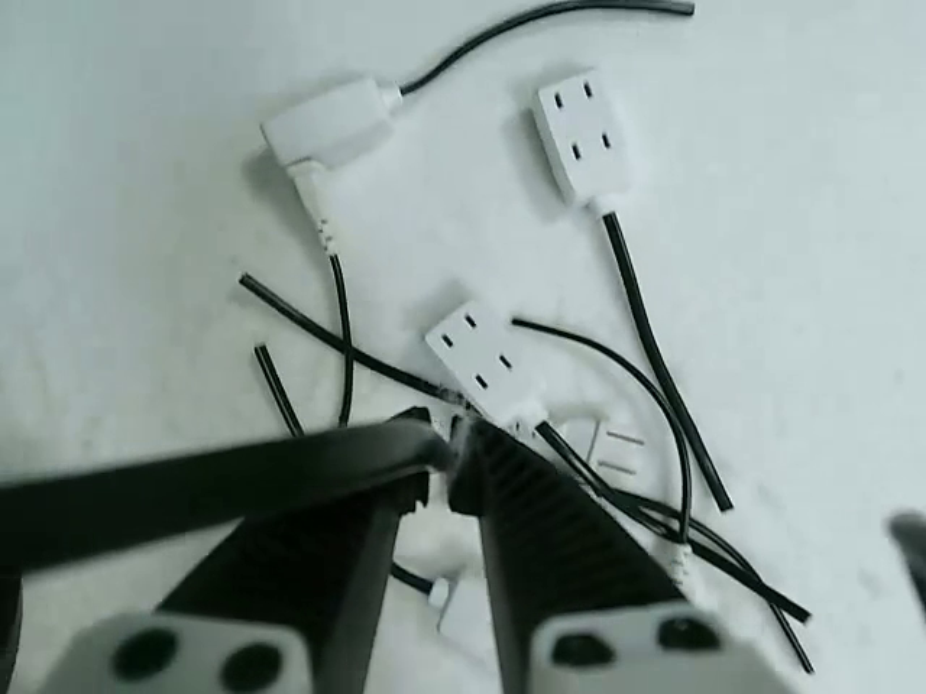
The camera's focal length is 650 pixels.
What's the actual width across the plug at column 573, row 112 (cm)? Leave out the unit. 2.9
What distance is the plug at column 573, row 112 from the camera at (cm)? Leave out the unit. 25.5
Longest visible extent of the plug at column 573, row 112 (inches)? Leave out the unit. 1.9
